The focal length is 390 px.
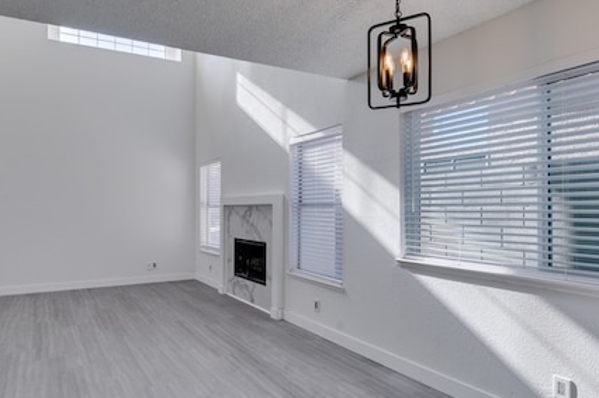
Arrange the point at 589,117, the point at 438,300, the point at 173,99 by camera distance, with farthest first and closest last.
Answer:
the point at 173,99
the point at 438,300
the point at 589,117

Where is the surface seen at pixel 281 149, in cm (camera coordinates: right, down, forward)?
(-25, -61, 493)

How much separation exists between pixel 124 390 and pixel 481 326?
8.48 ft

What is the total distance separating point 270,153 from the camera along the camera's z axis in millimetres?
5150

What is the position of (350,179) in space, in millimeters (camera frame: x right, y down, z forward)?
(463, -186, 3881)

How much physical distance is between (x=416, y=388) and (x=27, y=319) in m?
4.37

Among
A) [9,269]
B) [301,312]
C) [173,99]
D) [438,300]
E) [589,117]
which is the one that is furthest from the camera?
[173,99]

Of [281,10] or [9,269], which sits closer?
[281,10]

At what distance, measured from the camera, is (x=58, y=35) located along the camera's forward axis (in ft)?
19.8

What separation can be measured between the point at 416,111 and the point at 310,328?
2.51 meters

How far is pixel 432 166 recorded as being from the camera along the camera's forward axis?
3215mm

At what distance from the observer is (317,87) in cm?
433

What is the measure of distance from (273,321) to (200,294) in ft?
5.79

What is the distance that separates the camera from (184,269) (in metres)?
7.17

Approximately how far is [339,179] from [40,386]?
321cm

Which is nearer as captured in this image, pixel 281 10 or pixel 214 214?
pixel 281 10

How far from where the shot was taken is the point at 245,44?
3.01m

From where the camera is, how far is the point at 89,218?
619cm

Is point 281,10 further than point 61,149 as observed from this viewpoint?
No

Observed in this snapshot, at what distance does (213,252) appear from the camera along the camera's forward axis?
261 inches

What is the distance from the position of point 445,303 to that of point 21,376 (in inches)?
133

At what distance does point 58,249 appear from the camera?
591 cm

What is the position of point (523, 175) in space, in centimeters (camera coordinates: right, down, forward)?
(138, -15, 269)
